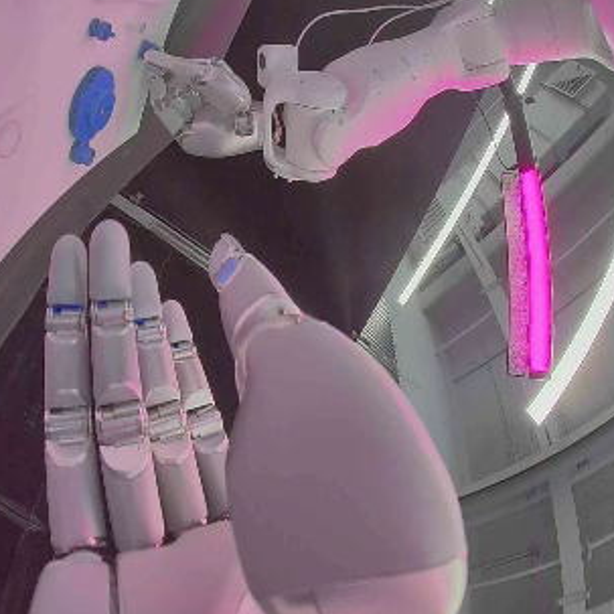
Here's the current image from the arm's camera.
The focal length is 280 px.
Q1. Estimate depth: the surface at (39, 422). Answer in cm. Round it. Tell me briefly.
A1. The depth of the surface at (39, 422) is 47 cm.

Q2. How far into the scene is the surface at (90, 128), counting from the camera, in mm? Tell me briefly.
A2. The surface at (90, 128) lies at roughly 188 mm from the camera.

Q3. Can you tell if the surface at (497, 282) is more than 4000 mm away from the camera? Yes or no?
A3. No.

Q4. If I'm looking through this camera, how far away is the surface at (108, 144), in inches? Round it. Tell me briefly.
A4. The camera is separated from the surface at (108, 144) by 11 in.

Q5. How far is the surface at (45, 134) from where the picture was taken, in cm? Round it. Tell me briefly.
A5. The camera sees the surface at (45, 134) at a depth of 14 cm.

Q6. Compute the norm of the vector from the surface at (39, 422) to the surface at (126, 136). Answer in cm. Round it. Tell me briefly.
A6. From the surface at (39, 422) to the surface at (126, 136) it is 66 cm.

